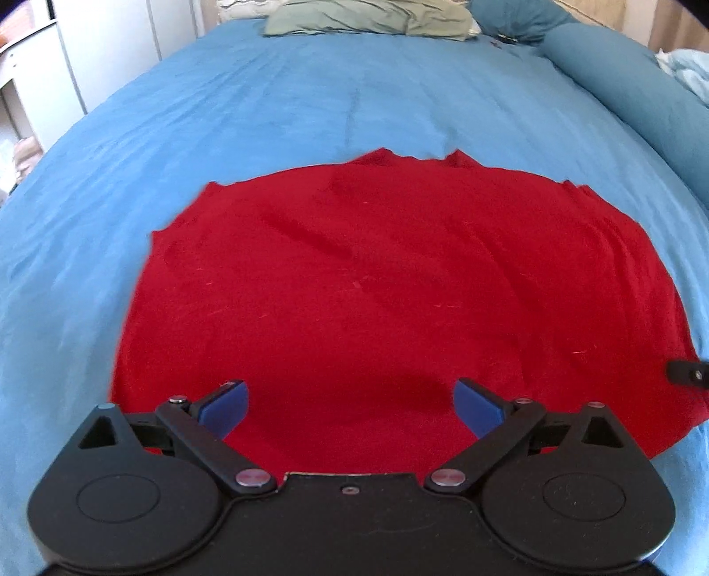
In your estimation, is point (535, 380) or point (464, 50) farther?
point (464, 50)

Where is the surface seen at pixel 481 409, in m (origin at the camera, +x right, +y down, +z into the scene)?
(0.047, 0.038, 0.112)

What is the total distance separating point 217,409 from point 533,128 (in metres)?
0.463

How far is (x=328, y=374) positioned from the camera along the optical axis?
161 mm

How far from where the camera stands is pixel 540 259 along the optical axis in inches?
8.10

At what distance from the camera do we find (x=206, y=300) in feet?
0.607

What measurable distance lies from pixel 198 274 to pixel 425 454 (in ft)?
0.564

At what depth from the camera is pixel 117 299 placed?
0.190m

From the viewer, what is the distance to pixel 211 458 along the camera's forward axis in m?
0.066

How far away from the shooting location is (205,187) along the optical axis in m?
0.253

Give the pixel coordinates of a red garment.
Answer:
[377, 283]

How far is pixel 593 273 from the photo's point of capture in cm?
20.0

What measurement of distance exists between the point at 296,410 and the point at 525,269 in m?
0.169

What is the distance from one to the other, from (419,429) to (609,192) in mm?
346

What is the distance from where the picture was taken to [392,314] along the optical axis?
0.181 metres

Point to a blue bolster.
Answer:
(629, 75)

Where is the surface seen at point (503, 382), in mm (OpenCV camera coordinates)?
(79, 39, 158)

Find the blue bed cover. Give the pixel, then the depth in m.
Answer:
(309, 97), 0.364 m

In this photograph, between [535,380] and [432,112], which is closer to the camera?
[535,380]

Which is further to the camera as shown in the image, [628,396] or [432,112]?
[432,112]
